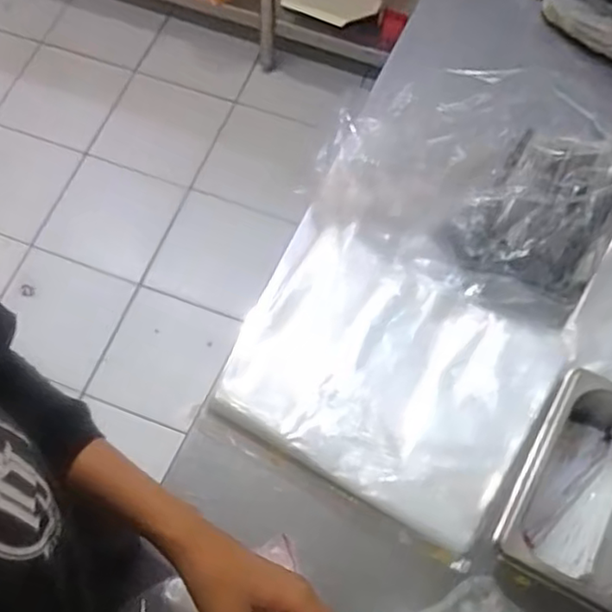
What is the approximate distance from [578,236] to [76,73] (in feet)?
6.286

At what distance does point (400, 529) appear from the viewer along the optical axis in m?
0.541

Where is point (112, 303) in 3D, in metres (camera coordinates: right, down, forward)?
(-0.499, -0.007, 1.668)

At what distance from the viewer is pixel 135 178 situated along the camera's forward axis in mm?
1883

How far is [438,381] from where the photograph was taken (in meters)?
0.600

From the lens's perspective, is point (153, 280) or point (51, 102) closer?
point (153, 280)

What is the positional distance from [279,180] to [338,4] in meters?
0.466

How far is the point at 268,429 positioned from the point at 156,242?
4.314 feet

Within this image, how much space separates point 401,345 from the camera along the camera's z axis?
24.39 inches

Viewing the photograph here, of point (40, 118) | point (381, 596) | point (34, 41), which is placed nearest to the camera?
point (381, 596)

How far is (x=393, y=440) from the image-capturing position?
56.5 cm

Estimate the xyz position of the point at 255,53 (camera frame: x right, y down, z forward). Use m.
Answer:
(-0.158, -0.752, 2.056)

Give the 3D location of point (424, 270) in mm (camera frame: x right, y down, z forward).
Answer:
(110, -32, 636)

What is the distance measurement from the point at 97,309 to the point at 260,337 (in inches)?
45.61

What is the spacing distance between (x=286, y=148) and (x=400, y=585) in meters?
1.611

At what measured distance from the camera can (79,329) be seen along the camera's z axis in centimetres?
163.9

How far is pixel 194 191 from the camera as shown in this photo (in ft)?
6.239

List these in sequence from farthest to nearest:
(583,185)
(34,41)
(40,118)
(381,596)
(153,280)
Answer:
(34,41)
(40,118)
(153,280)
(583,185)
(381,596)

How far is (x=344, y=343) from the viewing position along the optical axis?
1.974ft

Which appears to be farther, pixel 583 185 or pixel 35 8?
pixel 35 8

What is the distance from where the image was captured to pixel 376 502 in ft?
1.791

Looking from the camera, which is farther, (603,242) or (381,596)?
(603,242)

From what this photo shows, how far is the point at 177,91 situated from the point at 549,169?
1591mm
